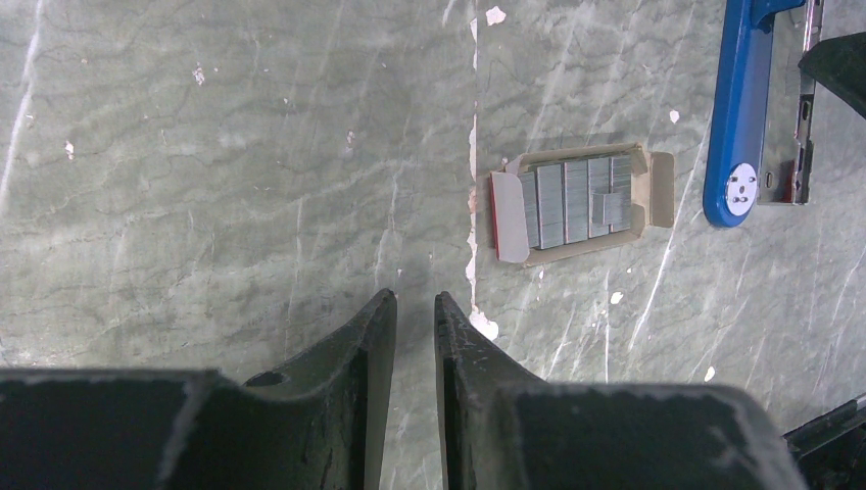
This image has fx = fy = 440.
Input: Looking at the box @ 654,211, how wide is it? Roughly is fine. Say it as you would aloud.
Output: Four centimetres.
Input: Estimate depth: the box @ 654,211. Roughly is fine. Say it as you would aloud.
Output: Twenty centimetres.
